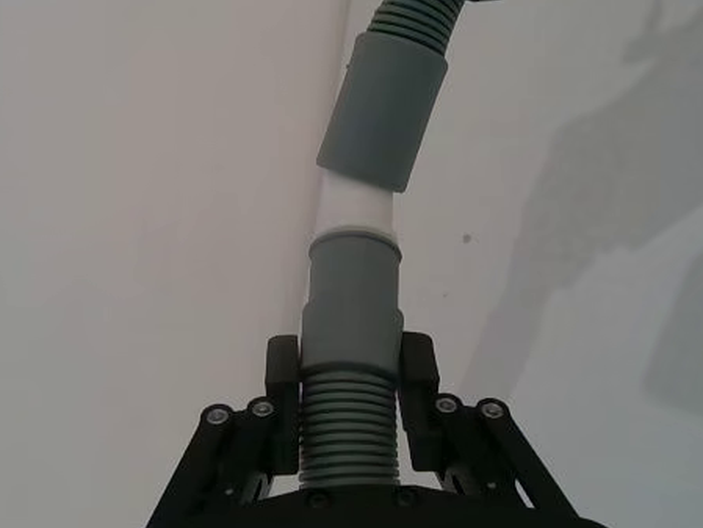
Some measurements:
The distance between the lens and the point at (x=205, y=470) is one hundred thirteen millimetres.
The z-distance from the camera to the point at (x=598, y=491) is one hundred seventy millimetres.
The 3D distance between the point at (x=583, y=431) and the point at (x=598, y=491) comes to seventeen millimetres.
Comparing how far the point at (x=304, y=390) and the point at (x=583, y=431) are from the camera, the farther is the point at (x=583, y=431).
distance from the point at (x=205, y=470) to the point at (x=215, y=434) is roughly ten millimetres
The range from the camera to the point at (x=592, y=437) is one hundred seventy-seven millimetres.
